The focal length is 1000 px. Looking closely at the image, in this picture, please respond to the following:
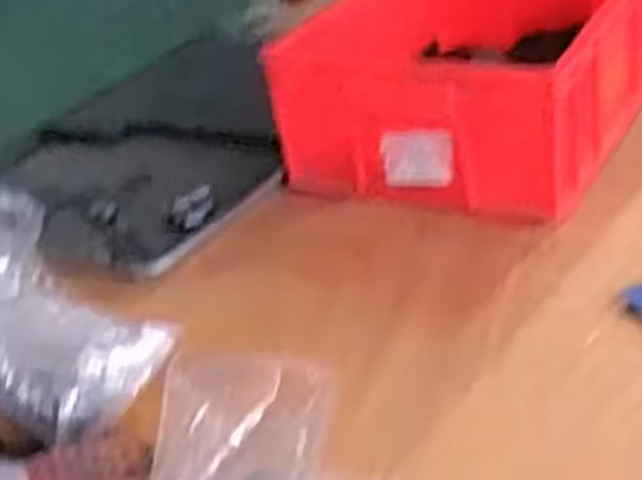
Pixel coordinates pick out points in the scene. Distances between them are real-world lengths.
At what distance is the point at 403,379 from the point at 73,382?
9.17 inches

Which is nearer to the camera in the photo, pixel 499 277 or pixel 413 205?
pixel 499 277

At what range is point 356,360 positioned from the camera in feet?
2.500

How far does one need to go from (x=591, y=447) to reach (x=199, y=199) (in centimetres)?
51.4

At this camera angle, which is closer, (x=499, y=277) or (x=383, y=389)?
(x=383, y=389)

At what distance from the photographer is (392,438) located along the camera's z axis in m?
0.669

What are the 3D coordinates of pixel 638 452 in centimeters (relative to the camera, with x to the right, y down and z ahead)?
(20.4, 13.7, 61.9)

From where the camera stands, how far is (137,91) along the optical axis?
1.359m

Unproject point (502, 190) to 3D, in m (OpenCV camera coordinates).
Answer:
(0.164, -0.045, 0.888)

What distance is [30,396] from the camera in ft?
2.258

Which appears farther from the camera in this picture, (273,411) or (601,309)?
(601,309)

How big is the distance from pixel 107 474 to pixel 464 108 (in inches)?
17.84

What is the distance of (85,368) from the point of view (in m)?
0.694

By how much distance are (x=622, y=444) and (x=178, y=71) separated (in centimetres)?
94.9

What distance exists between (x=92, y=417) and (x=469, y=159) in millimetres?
401

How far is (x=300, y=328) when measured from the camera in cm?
80.3

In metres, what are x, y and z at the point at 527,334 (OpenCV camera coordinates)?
(0.160, 0.073, 0.758)

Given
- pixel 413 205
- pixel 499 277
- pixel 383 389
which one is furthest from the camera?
pixel 413 205

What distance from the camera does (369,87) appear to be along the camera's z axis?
2.952 ft

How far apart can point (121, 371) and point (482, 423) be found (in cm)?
25.4

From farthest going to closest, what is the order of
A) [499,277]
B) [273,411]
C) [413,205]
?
[413,205], [499,277], [273,411]

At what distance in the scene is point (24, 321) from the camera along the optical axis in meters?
0.707

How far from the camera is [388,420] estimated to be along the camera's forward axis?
0.691 meters
